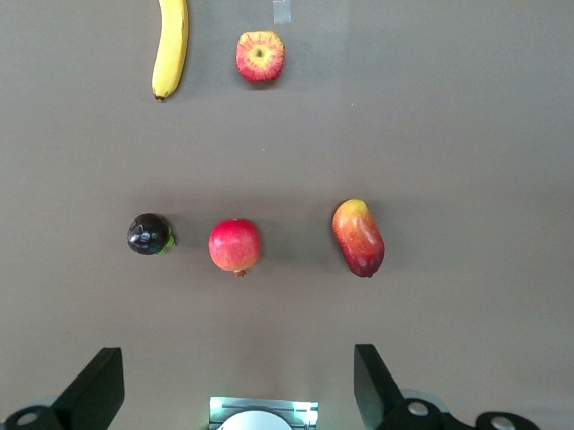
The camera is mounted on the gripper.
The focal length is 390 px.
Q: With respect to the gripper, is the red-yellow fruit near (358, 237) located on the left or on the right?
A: Hmm, right.
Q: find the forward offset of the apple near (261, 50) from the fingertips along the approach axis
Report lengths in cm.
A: 35.7 cm from the fingertips.
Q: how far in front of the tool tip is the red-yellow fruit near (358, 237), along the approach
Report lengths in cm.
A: 40.0 cm along the approach axis.
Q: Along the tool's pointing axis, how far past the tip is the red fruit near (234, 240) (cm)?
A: Still 39.2 cm.
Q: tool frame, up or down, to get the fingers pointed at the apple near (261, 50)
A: It's up in the gripper's frame.
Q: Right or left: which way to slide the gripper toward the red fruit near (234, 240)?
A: left
